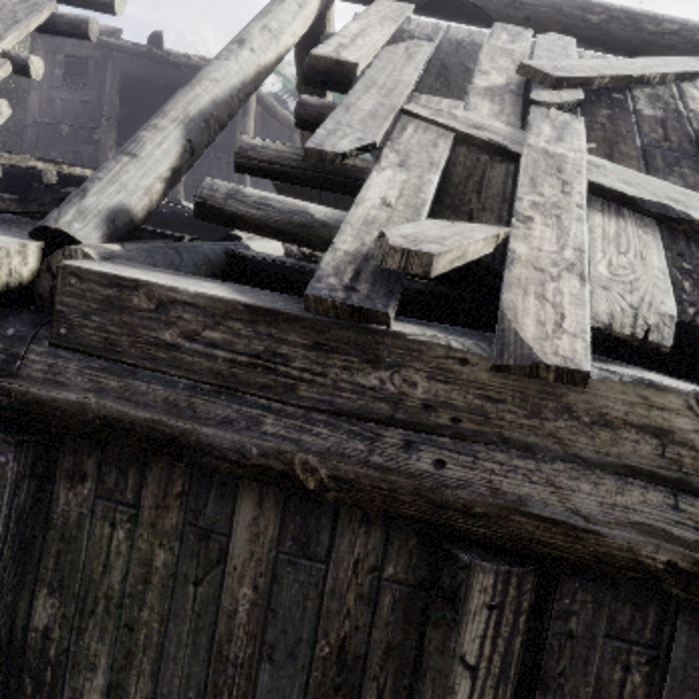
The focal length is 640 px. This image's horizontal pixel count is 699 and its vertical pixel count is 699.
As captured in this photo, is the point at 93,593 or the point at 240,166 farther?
the point at 240,166

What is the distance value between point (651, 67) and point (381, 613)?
4.92 meters

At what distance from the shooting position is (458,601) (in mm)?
2813

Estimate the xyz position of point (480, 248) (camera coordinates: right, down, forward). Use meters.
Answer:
(0.58, -0.46, 2.97)

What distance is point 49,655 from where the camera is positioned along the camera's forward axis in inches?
126

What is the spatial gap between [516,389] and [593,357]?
0.44m

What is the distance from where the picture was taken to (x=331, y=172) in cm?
377

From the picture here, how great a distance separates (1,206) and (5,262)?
84.7 inches

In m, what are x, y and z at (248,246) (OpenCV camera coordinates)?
(-0.96, -0.97, 5.97)

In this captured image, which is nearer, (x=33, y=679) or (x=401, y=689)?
(x=401, y=689)

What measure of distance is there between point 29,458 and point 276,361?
4.47 ft

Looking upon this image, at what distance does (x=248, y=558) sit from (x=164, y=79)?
1986 cm

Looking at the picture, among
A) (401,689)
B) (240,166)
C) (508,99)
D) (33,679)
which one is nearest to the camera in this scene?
(401,689)

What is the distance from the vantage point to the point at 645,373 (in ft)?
9.26

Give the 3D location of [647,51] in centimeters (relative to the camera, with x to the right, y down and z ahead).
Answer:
(291, -296, 654)

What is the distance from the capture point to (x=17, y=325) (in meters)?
3.07

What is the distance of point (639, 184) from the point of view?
381cm

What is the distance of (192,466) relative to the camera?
301cm

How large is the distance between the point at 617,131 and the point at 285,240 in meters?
2.69

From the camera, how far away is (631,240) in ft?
11.3

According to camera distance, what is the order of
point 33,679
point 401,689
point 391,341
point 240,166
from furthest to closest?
point 240,166 > point 33,679 > point 401,689 > point 391,341

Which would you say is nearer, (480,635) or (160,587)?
(480,635)

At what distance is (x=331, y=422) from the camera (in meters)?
2.85
